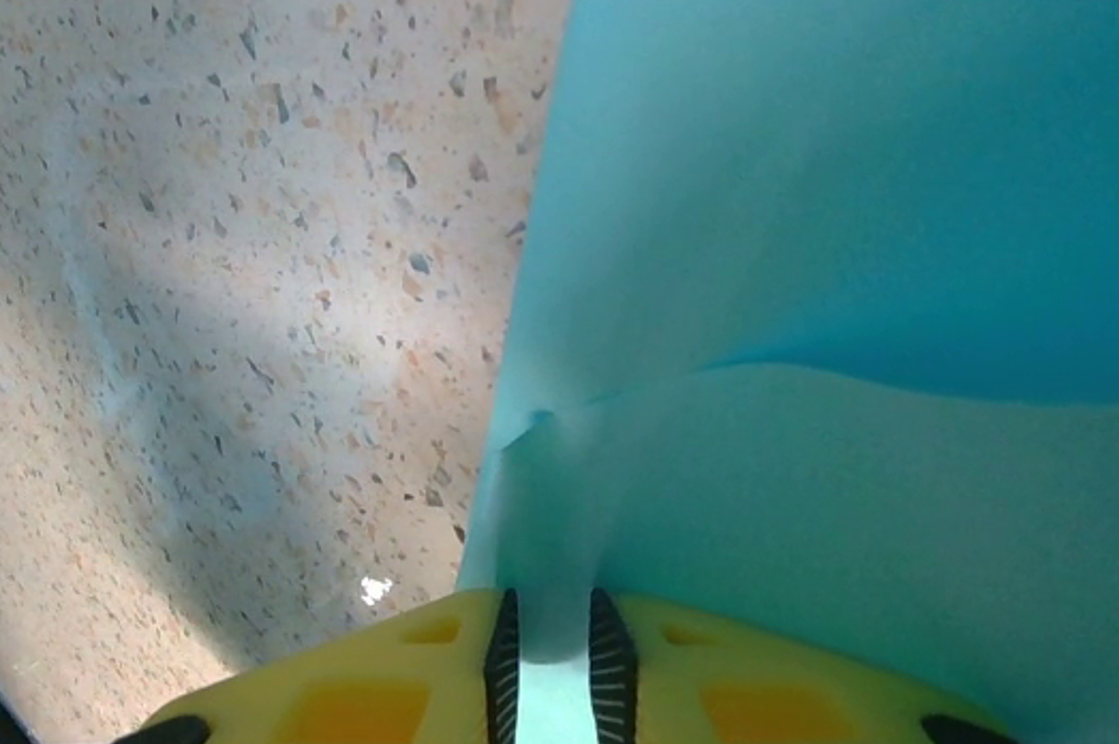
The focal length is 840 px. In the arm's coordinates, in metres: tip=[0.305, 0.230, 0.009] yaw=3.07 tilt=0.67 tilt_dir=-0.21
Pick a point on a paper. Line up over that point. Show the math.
Paper: at (888, 225)
Where the gripper would land: (564, 626)
Error right in the image ≈ 0.029 m
Error up in the image ≈ 0.051 m
Image right, in the arm's axes = (cos(yaw), sin(yaw)) = (cos(3.07), sin(3.07)) = (-0.997, 0.072)
Image up, in the arm's axes = (-sin(yaw), cos(yaw)) = (-0.072, -0.997)
Move = error right × image right + error up × image up = 0.029 × (-0.997, 0.072) + 0.051 × (-0.072, -0.997) = (-0.033, -0.049) m
Goal = tip + move = (0.305, 0.230) + (-0.033, -0.049) = (0.272, 0.181) m
Distance to move = √((-0.033)² + (-0.049)²) = 0.059 m
Already lined up (within 0.02 m)? 0.059 ≥ 0.02, so no
